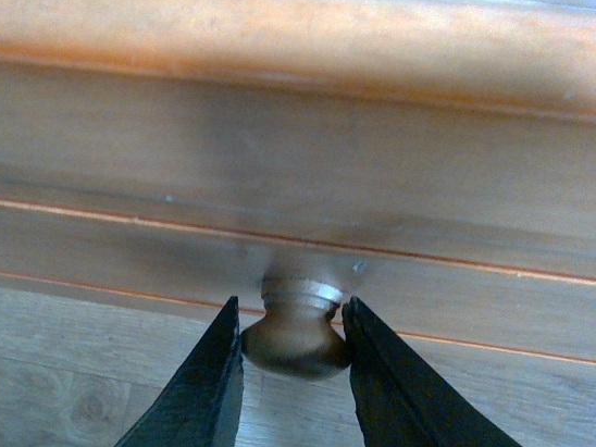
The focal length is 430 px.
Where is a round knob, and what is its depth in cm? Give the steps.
Pixel: (295, 340)
Edge pixels: (290, 375), (309, 281)
Size in the image = √((309 − 290)² + (375 − 281)²) = 96 px
True size ≈ 1.9 cm
Distance = focal length × true size / size in the image = 430 × 1.9 / 96 = 8.5 cm
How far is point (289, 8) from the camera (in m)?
0.045
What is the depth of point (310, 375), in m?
0.087
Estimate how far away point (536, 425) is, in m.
0.369
